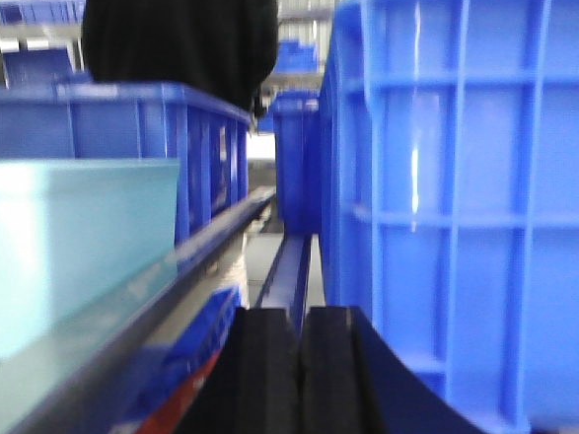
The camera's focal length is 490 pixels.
Please compute the straight-line distance between the surface at [286, 108] and the surface at [229, 343]. Report lengths in centimeters. Tell me briefly. Around 55.4 centimetres.
Is the surface at [499, 366] at less than 8.3 centimetres from the camera? Return a boolean. false
what depth is the surface at [504, 205] at
Report lengths in centimeters. Tell me briefly. That's 19.4 centimetres.
